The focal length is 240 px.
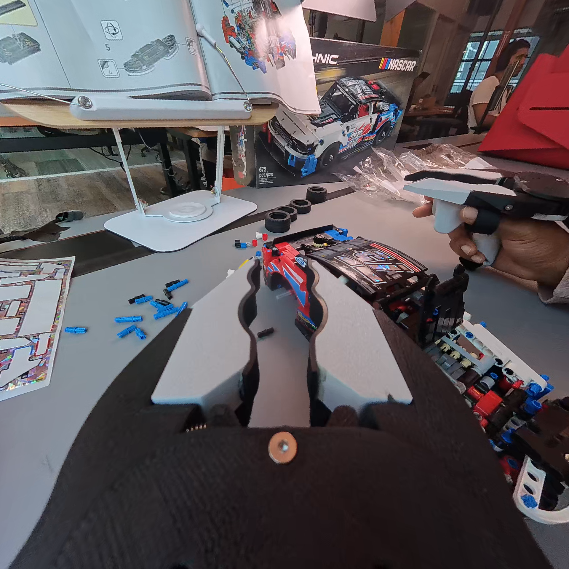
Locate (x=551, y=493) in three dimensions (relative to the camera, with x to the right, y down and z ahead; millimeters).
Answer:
(134, 105, 120)

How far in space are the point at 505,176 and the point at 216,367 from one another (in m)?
0.37

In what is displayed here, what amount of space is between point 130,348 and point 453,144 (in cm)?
137.5

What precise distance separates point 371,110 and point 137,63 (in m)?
0.49

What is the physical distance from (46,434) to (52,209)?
106.75 inches

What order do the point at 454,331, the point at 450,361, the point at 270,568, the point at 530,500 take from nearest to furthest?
the point at 270,568 < the point at 530,500 < the point at 450,361 < the point at 454,331

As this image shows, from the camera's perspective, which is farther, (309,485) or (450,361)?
(450,361)

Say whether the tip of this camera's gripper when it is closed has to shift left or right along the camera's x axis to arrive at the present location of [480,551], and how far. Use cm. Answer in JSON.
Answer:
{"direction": "right", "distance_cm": 3.1}

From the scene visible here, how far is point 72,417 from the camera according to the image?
166 millimetres

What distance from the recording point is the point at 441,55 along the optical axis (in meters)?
4.49

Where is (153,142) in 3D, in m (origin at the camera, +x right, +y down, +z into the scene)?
(-0.762, -0.830, 1.394)

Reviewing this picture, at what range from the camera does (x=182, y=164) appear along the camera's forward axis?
314.5cm

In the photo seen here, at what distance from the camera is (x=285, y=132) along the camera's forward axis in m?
0.52

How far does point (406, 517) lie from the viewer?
0.04 m

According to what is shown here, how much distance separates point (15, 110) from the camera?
23.8 centimetres

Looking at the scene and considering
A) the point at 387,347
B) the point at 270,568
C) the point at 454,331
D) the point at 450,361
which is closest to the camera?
the point at 270,568

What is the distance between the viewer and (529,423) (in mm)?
135

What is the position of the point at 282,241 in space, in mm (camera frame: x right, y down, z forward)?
(-2, -49, 275)

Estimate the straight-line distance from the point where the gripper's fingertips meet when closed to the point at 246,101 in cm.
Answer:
30.9

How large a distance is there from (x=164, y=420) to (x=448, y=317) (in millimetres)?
185

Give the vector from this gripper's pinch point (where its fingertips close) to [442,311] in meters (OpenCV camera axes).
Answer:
(0.107, 0.033, 0.010)

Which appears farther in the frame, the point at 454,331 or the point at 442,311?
the point at 454,331

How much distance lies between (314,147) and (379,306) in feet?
1.67

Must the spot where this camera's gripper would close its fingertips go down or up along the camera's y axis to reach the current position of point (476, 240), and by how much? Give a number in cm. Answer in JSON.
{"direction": "up", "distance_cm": 4.1}

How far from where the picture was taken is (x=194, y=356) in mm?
75

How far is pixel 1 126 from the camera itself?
0.98m
